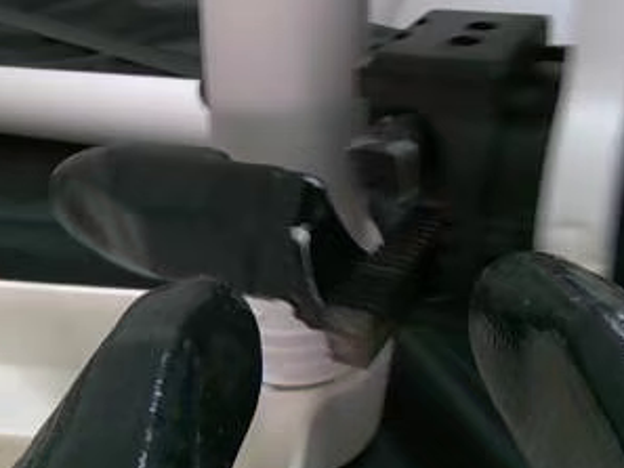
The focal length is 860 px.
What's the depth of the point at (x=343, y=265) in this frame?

5.8 in

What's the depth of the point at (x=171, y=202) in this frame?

6.1 in

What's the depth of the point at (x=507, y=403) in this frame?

3.8 in

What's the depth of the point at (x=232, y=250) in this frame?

5.8 in

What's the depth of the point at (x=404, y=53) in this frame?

6.1 in

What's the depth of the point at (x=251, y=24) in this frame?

6.7 in

